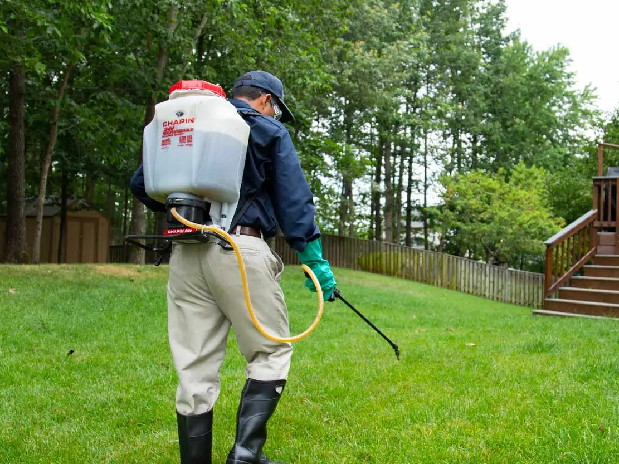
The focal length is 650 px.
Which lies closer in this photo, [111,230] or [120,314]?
[120,314]

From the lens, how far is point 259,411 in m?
2.53

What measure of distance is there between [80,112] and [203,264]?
12.4m

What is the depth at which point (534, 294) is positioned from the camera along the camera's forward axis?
54.0 ft

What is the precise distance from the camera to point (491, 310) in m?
12.7

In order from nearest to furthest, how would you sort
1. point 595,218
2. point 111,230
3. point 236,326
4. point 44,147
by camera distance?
point 236,326
point 595,218
point 44,147
point 111,230

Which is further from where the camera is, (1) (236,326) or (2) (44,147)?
(2) (44,147)

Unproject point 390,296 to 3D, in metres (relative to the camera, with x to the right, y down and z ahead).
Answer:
(1.65, 1.31, 13.02)

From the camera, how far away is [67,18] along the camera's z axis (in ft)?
34.3

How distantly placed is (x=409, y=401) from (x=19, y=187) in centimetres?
1297

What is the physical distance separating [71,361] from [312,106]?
1419 cm

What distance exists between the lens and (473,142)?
30024 mm

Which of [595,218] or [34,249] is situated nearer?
[595,218]

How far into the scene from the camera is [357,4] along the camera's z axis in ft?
59.9

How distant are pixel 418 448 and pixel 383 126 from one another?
74.7 ft

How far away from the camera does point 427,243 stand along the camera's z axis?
29.6 m

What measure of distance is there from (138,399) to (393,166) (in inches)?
999

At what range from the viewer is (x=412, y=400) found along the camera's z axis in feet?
12.1

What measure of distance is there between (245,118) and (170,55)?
12.3 meters

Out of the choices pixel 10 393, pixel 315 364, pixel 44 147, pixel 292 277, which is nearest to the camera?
pixel 10 393

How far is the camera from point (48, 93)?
15.1 meters

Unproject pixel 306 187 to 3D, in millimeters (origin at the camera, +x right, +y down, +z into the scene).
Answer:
(-9, -175, 2590)

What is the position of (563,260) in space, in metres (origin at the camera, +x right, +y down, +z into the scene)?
(4.18, 0.48, 10.46)
